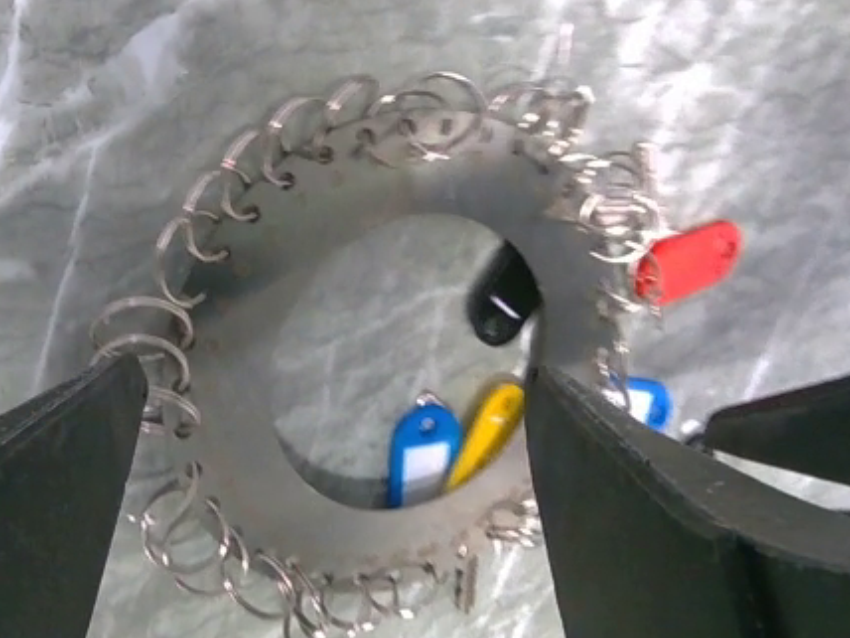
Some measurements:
(1) Which piece, left or right, would the red-headed key at (692, 259) land in if the picture were sliced top to bottom at a point between the yellow-headed key at (497, 418) and the red-headed key at (692, 259)?
Solution: right
(2) If the image were flipped left-to-right, on which side of the red-headed key at (692, 259) would the yellow-headed key at (497, 418) be, left or right?
Solution: right
